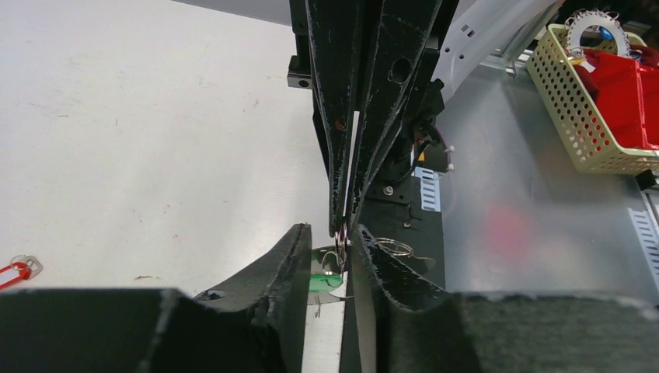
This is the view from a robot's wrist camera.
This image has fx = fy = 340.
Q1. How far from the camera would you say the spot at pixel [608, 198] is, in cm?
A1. 57.2 cm.

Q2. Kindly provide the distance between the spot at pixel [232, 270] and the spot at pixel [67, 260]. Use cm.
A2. 18.0 cm.

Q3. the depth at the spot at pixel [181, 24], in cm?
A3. 58.6 cm.

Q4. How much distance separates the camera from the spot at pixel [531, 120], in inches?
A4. 24.9 in.

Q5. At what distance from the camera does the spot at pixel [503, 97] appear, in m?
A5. 0.651 m.

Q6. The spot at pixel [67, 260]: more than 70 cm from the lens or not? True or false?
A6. False.

